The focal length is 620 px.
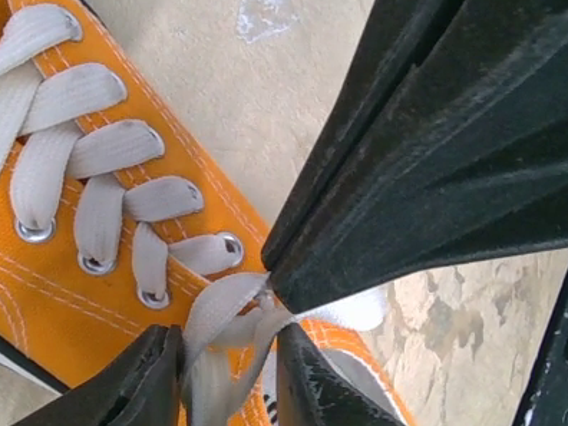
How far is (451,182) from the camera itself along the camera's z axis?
10.6cm

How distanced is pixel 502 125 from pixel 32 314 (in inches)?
4.54

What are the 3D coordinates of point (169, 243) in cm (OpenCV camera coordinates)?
(-2.8, 0.7, 14.9)

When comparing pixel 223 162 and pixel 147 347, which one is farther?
pixel 223 162

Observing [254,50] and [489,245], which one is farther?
[254,50]

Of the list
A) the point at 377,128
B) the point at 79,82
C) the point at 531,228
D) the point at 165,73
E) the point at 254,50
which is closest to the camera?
the point at 377,128

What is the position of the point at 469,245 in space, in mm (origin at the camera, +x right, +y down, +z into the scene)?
(36, 7, 121)

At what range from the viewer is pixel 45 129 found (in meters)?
0.141

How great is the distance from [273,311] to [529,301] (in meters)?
0.256

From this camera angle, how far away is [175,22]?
21.5 cm

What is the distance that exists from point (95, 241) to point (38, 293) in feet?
0.066

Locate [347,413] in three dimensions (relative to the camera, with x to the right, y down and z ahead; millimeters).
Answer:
(9, 29, 89)

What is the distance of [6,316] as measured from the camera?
147mm

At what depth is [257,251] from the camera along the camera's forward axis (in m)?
0.163

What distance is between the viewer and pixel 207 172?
0.540 feet

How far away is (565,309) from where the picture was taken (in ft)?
1.196

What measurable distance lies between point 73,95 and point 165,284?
1.95 inches

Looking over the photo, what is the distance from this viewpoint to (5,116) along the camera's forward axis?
0.441 ft

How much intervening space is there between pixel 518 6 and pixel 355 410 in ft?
0.193

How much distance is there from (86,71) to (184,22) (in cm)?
8.2

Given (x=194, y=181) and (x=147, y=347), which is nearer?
(x=147, y=347)

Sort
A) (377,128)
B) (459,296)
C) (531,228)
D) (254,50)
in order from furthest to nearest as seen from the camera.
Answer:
(459,296), (254,50), (531,228), (377,128)

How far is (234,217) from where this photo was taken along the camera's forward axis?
164 millimetres
